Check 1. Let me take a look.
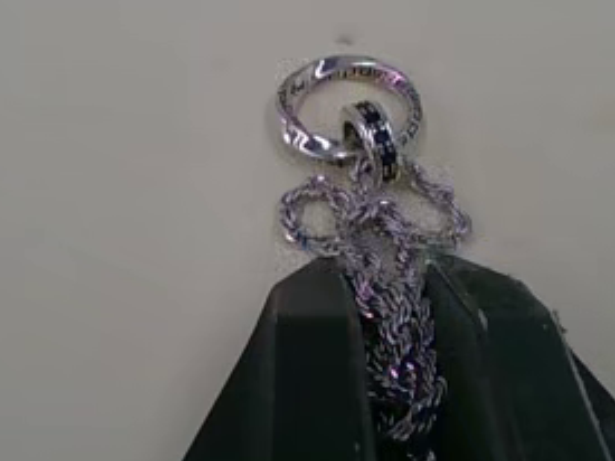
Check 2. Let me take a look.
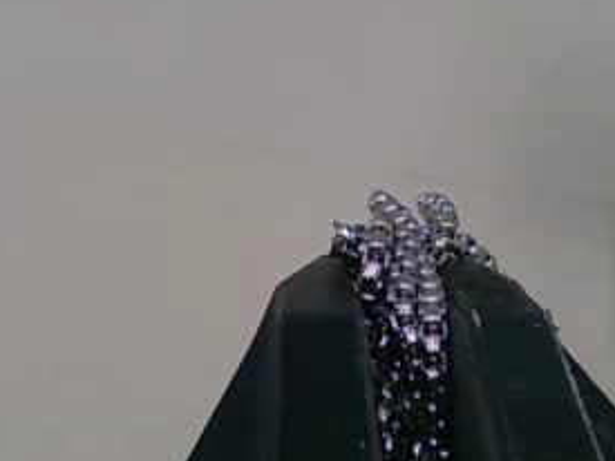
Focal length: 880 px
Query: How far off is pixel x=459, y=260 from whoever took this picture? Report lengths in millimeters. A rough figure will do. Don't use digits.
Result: eighty-five millimetres
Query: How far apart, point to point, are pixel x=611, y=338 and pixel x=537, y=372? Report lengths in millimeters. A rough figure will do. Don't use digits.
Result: two hundred six millimetres
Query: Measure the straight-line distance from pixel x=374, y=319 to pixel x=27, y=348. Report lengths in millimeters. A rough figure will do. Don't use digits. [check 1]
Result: thirty-eight millimetres
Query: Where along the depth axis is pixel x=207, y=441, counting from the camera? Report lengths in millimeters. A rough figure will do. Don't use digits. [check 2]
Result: sixty-eight millimetres
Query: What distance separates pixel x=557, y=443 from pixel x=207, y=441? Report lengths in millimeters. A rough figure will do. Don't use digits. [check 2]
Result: twenty-six millimetres
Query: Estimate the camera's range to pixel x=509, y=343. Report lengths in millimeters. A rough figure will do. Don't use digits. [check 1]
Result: seventy-five millimetres
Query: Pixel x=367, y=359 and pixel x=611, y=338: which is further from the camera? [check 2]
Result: pixel x=611, y=338
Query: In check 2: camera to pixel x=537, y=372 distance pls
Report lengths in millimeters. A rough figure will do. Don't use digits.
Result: seventy millimetres
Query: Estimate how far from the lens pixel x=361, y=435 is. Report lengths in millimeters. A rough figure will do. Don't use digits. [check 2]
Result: sixty-three millimetres
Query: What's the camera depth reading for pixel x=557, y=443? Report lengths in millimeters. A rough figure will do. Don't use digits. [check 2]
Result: sixty-five millimetres
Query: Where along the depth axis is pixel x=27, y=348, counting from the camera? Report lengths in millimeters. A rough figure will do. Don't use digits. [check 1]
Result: ninety-six millimetres
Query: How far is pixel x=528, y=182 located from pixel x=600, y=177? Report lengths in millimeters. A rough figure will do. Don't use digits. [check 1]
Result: nine millimetres
